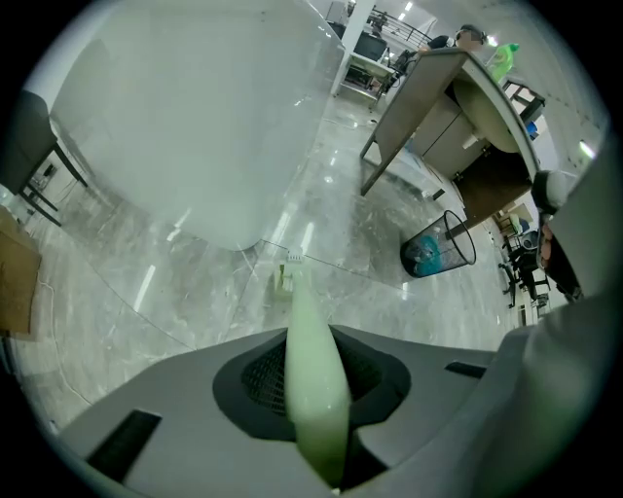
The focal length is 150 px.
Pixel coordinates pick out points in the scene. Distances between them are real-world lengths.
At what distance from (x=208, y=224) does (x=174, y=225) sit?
0.777ft

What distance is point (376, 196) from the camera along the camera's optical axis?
2.449ft

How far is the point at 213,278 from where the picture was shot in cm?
40.0

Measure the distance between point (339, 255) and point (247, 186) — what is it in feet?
1.280

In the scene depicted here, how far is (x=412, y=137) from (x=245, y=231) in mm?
1056

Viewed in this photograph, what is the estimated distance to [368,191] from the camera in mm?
747

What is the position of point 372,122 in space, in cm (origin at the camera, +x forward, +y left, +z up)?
(138.4, -74.6, 156.6)

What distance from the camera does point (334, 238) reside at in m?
0.565

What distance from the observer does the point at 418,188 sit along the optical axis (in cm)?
97.5

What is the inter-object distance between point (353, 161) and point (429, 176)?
0.470 meters

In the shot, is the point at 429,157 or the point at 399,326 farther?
the point at 429,157

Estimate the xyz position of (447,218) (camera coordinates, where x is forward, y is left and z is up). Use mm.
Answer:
(413, -490, 114)

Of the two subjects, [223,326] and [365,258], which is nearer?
[223,326]

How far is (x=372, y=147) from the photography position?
102.6 centimetres

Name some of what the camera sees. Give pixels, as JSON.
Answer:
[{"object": "tub", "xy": [196, 107]}, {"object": "pale green cleaning brush", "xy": [314, 388]}, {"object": "desk leg", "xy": [368, 149]}]

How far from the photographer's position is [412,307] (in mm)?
541

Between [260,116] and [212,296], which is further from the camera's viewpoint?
[212,296]

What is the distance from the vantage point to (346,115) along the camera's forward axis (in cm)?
127.1
